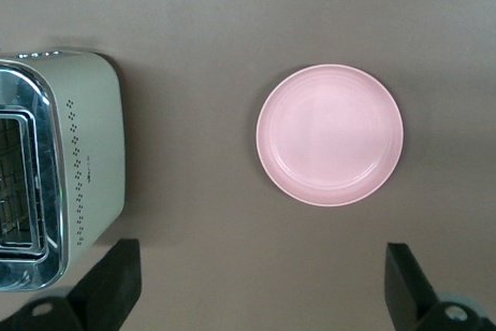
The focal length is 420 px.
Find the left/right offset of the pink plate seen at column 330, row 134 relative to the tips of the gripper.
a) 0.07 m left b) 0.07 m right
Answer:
b) 0.07 m right
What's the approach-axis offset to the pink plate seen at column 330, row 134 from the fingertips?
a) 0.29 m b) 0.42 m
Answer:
b) 0.42 m
